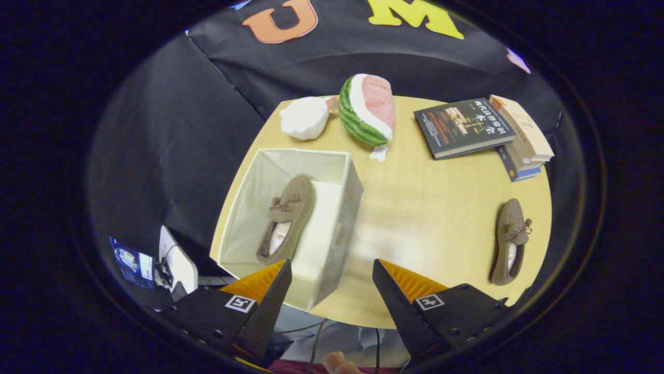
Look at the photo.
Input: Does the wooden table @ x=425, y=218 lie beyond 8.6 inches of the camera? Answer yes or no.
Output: Yes
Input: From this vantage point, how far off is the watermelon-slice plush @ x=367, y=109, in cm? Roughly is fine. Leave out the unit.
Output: 34
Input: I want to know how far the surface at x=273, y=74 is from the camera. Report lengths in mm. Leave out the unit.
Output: 555
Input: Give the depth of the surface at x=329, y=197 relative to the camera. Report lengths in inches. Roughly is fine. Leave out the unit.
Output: 15
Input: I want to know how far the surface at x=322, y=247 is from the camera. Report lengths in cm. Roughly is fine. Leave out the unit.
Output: 34
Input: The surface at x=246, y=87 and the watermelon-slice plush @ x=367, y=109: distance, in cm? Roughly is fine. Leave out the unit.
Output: 78
